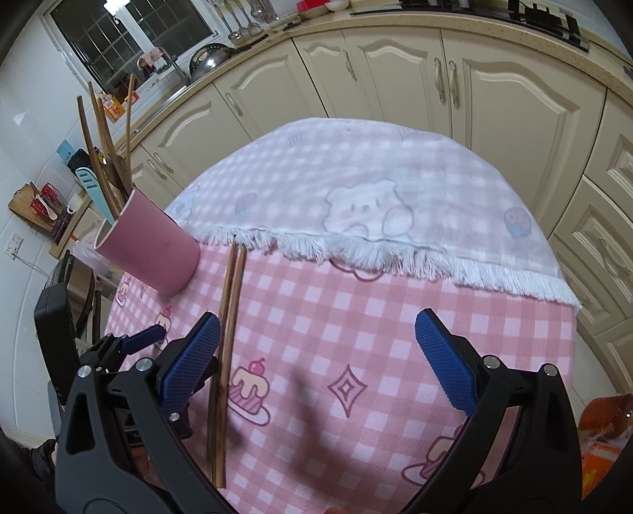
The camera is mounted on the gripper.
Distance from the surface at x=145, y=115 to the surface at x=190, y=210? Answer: approx. 57.5in
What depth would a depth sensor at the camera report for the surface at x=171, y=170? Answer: approx. 38.8in
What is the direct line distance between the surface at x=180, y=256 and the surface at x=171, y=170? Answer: approx. 39.6in
